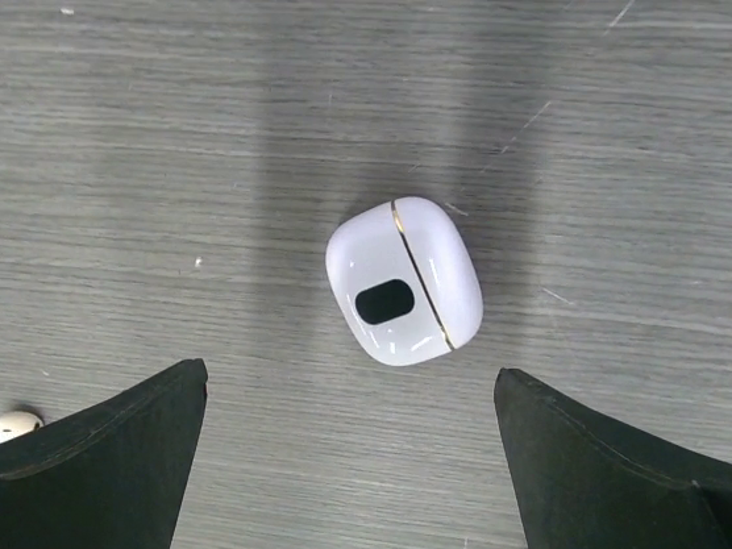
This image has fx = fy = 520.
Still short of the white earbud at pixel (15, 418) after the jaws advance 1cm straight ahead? Yes
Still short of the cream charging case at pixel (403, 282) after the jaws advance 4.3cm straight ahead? No
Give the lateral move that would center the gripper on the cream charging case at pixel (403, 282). 1.7cm right
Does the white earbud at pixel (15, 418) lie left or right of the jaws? Left
